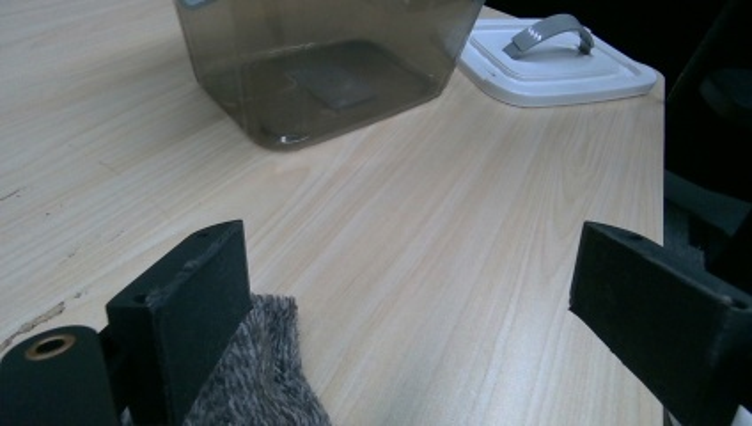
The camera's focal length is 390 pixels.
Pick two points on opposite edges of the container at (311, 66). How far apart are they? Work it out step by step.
Physical size ≈ 20.5 cm
Edges: (195, 74), (449, 74)
Size in the image = 449 - 195 = 254 px
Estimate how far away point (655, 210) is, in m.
0.292
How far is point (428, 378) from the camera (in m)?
0.178
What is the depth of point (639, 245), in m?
0.072
